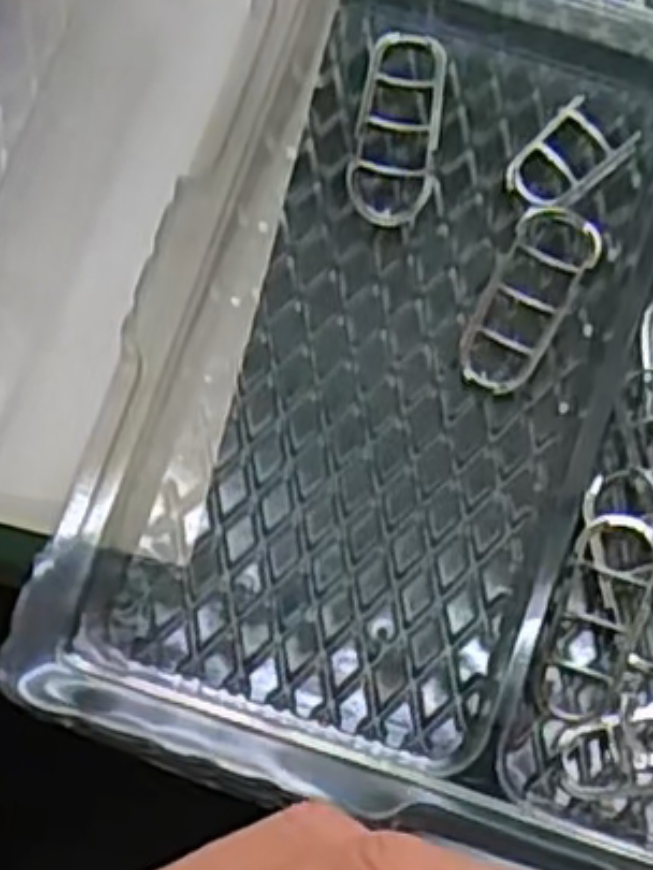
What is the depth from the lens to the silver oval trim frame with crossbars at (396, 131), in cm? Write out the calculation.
Edge pixels: (405, 32), (386, 230)
Actual span parallel to the image plane ≈ 5.3 cm
Apparent span = sqrt((405 - 386)^2 + (230 - 32)^2) = 199 px
Focal length ≈ 1270 px
Distance from the camera = focal length * actual span / apparent span = 1270 * 5.3 / 199 = 33.8 cm
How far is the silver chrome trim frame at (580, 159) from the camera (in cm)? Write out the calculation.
Edge pixels: (505, 189), (640, 133)
Actual span parallel to the image plane ≈ 3.9 cm
Apparent span = sqrt((640 - 505)^2 + (189 - 133)^2) = 146 px
Distance from the camera = focal length * actual span / apparent span = 1270 * 3.9 / 146 = 33.9 cm
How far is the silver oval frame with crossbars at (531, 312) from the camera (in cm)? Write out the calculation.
Edge pixels: (575, 210), (477, 389)
Actual span parallel to the image plane ≈ 5.3 cm
Apparent span = sqrt((575 - 477)^2 + (389 - 210)^2) = 204 px
Distance from the camera = focal length * actual span / apparent span = 1270 * 5.3 / 204 = 33.0 cm
